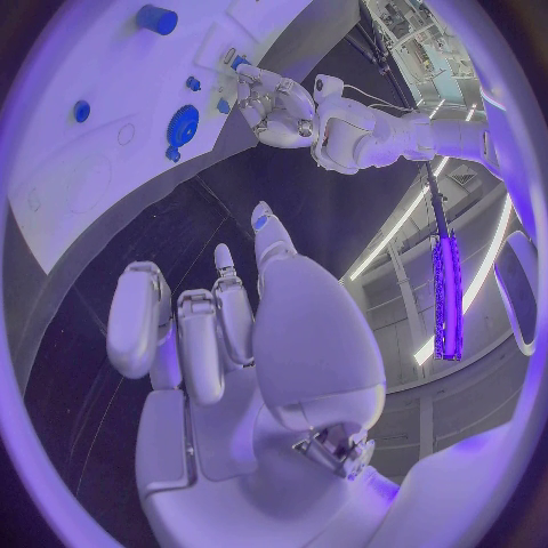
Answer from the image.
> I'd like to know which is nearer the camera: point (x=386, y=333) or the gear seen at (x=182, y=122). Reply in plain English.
Pretty sure it's the gear seen at (x=182, y=122).
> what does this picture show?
a fisheye view of a white robot hand in front, with another robot hand reaching over a white table that has blue parts on it.
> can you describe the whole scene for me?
a white robot hand with its fingers spread fills the lower part of the view, and a second robot arm reaches in from the right toward a pale table. blue gears and other small blue parts sit on the table, over a dark floor. there are bright strip lights on the right, and everything has a purple tint.
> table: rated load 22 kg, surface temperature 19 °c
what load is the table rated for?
it's rated for 22 kg.
